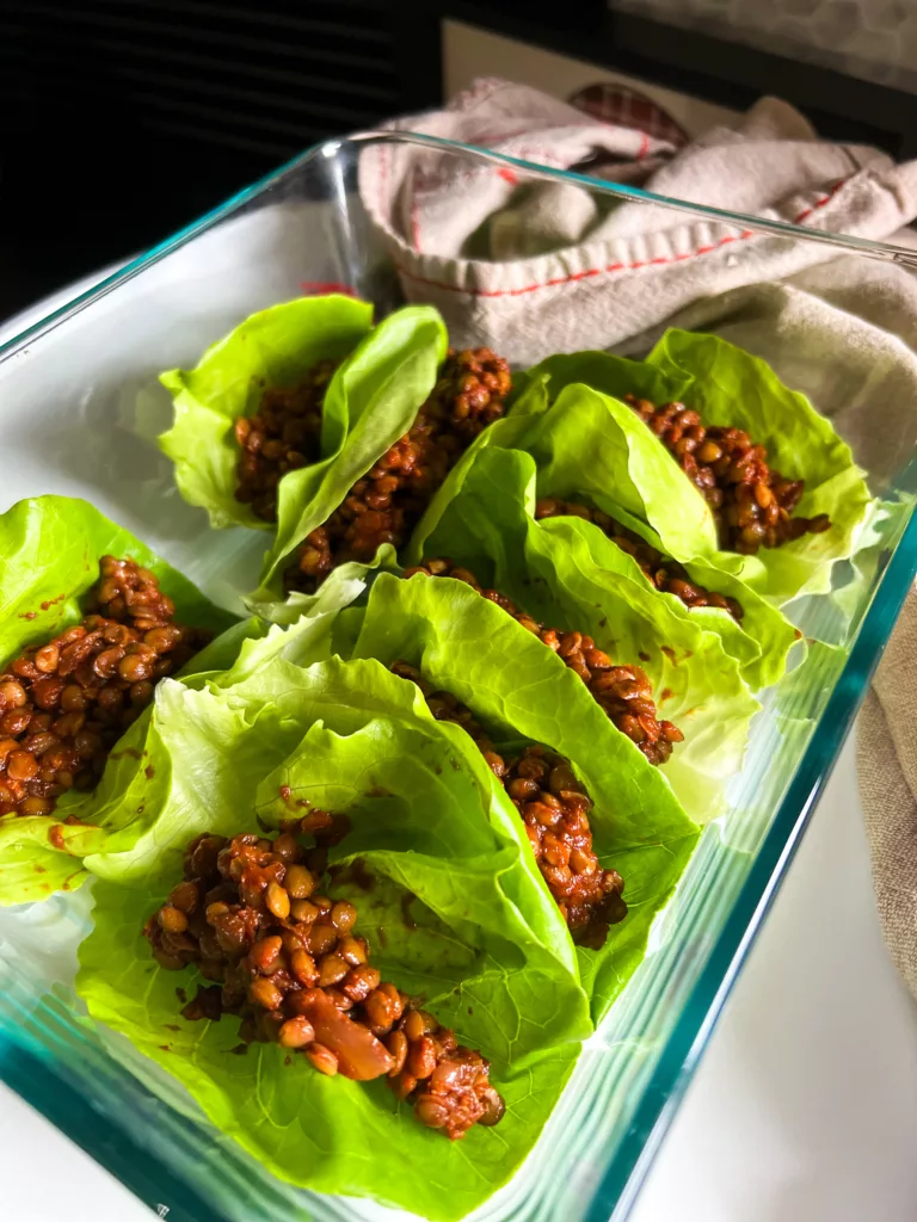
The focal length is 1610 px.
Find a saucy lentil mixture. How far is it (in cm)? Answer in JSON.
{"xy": [311, 976], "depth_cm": 36.3}
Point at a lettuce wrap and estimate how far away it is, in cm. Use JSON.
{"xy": [548, 720], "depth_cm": 40.6}
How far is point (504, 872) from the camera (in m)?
0.362
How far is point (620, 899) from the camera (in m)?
0.400
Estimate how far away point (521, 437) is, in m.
0.482
